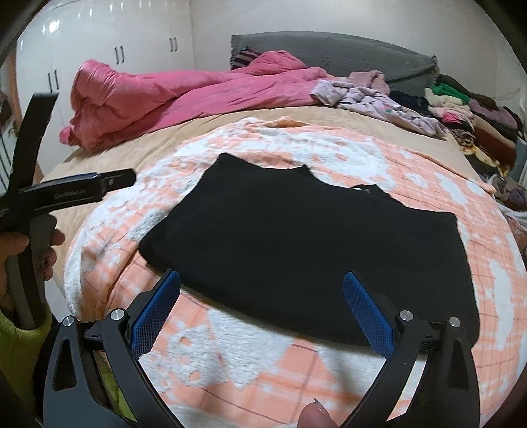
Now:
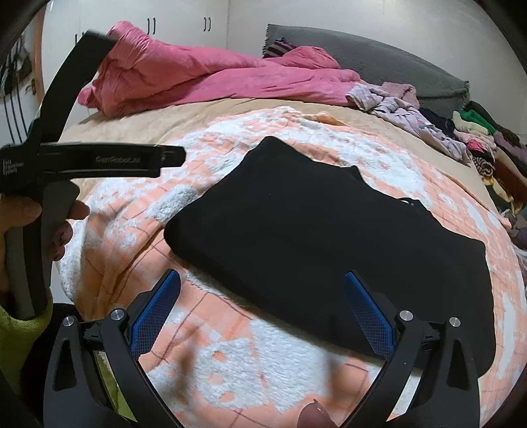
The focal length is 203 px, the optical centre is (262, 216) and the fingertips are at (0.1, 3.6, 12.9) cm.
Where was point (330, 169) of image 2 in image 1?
[279, 172]
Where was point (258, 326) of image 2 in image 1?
[213, 314]
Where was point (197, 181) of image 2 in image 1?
[165, 203]
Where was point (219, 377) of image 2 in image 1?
[187, 359]
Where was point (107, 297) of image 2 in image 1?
[102, 305]
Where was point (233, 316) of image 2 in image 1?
[194, 308]
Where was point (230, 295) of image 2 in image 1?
[191, 292]
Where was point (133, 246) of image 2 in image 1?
[118, 263]
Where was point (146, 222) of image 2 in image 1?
[126, 243]
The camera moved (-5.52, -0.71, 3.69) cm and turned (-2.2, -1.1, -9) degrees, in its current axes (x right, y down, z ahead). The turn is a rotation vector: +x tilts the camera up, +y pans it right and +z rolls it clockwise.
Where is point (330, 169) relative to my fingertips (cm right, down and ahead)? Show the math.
In image 1: (279, 172)
Lens distortion: too large to triangulate
Estimated depth ~ 27.4 cm
Right of the camera ~ 9.8 cm
Down from the camera ~ -6.7 cm
Offset = (right, down, depth) - fingertips = (9.8, -6.7, 27.4) - (0.1, 3.6, 12.9) = (9.7, -10.3, 14.5) cm
Would closing now pinch that exact spot? no
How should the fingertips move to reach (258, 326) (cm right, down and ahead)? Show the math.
In image 1: (213, 314)
Lens distortion: too large to triangulate
Estimated depth ~ 14.7 cm
Right of the camera ~ -0.3 cm
Down from the camera ~ 9.0 cm
Offset = (right, down, depth) - fingertips = (-0.3, 9.0, 14.7) - (0.1, 3.6, 12.9) = (-0.4, 5.4, 1.8) cm
Would closing now pinch that exact spot? no
